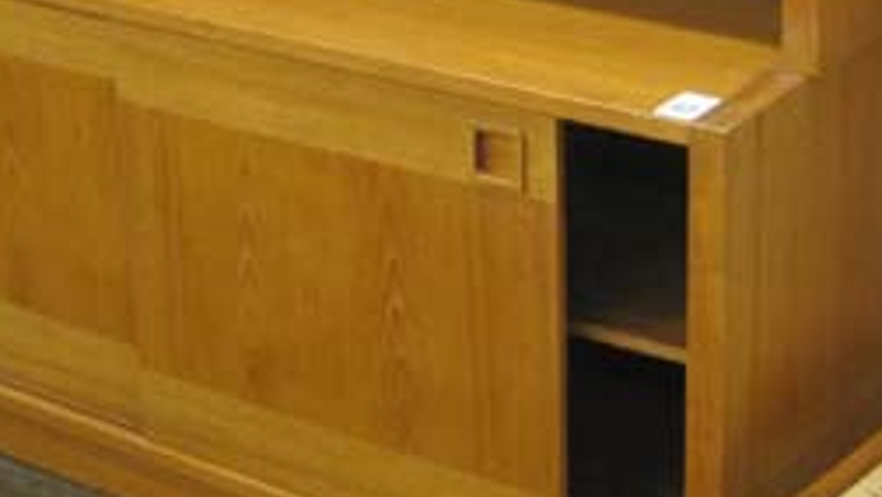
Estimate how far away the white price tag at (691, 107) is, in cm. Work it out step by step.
Edge pixels: (657, 106), (717, 110)
Physical span ~ 5.1 cm
Apparent span = sqrt((717 - 657)**2 + (110 - 106)**2) = 60 px
Focal length ~ 2570 px
Depth = focal length * physical span / apparent span = 2570 * 5.1 / 60 = 218.4 cm
